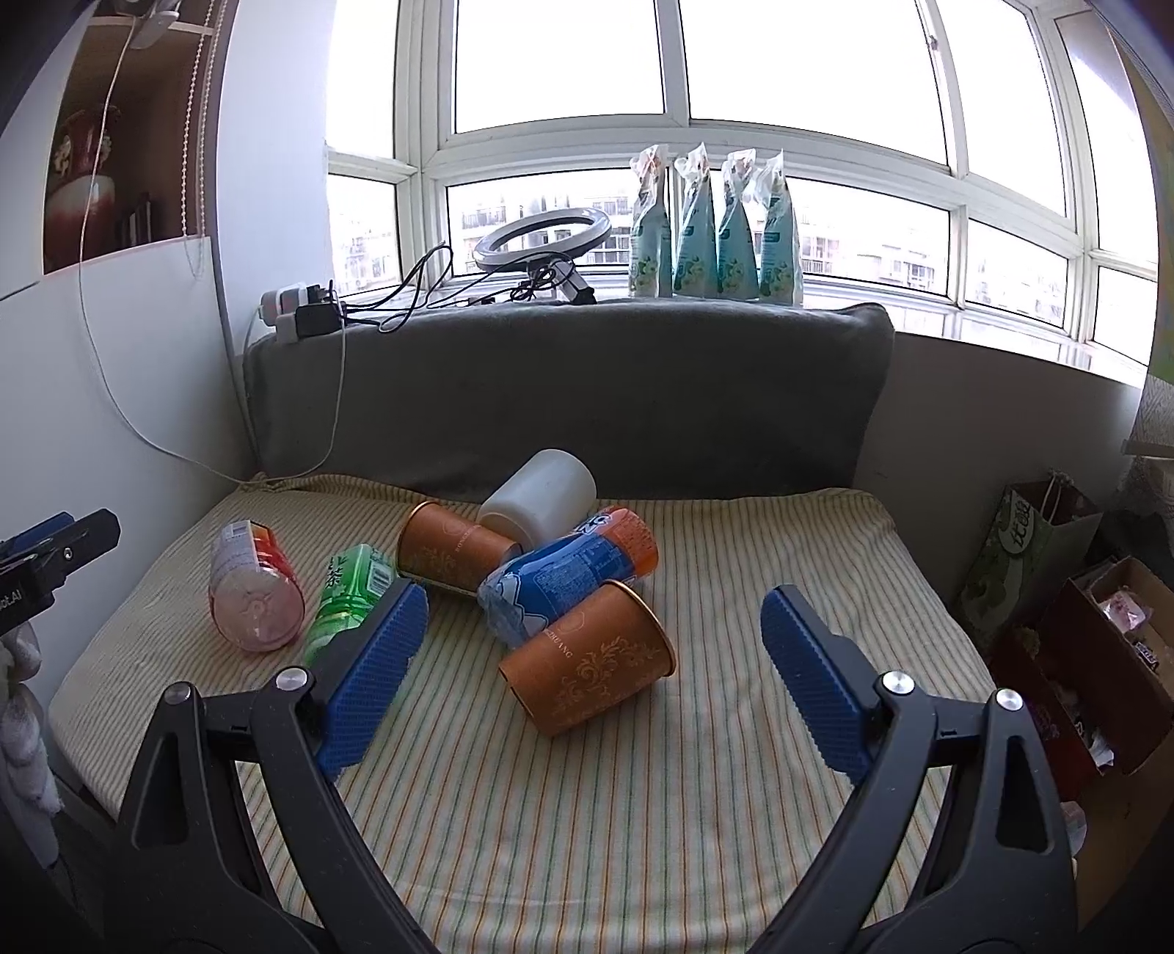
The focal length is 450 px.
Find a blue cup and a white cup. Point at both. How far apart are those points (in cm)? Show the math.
Blue cup: pixel (566, 569), depth ≈ 28.6 cm
White cup: pixel (540, 492), depth ≈ 36.4 cm
Difference across the image ≈ 5.2 cm
Depth difference = 36.4 - 28.6 = 7.8 cm
Straight-line distance = sqrt(difference across the image^2 + depth difference^2) = sqrt(5.2^2 + 7.8^2) = 9.4 cm
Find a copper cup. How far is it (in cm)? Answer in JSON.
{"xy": [588, 668], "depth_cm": 21.9}
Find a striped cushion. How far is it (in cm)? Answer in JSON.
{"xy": [661, 808], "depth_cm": 18.3}
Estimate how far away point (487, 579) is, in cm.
28.9
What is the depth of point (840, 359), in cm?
41.6
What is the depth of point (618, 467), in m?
0.490
